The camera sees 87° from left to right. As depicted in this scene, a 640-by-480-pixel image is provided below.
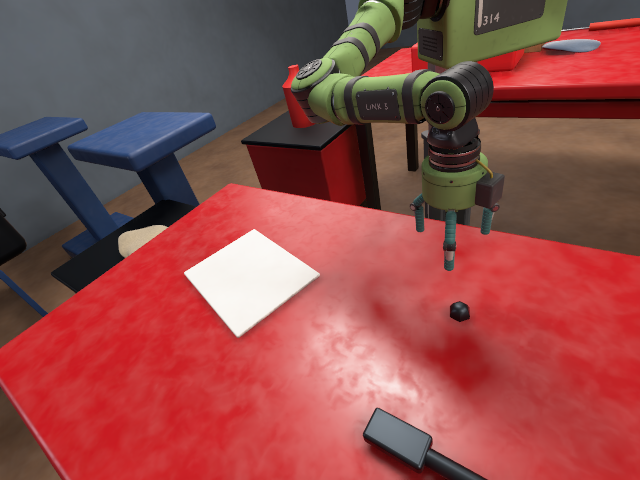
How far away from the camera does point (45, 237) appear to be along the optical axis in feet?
10.208

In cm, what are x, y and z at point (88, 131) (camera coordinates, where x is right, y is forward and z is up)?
(-220.0, 321.0, 103.1)

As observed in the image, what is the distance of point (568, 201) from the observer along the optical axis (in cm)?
202.8

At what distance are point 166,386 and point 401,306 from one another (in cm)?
43.7

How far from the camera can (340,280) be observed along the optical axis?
69.9 cm

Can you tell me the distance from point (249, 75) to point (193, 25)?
0.925m

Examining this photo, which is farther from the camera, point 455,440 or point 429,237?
point 429,237

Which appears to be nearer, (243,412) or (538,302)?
(243,412)

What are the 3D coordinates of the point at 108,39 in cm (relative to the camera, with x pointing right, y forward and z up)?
(-199.4, 318.4, 189.0)

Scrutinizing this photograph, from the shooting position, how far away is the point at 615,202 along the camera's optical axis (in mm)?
1938

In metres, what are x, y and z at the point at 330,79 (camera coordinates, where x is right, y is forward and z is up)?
(0.017, 0.543, 0.258)

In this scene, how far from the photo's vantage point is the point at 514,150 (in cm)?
261.0

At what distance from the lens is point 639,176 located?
2070 millimetres

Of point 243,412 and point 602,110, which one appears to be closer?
point 243,412

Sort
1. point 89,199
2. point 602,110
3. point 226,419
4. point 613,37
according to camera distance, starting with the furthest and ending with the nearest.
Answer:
point 89,199, point 613,37, point 602,110, point 226,419

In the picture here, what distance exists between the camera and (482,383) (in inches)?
18.93

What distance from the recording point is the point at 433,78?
1.251ft

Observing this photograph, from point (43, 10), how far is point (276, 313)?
11.984 feet

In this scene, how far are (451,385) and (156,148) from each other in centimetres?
134.7

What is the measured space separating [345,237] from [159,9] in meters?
3.976

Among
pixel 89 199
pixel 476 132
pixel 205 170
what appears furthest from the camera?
pixel 205 170

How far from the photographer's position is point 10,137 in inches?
81.26

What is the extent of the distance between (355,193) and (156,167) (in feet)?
3.954
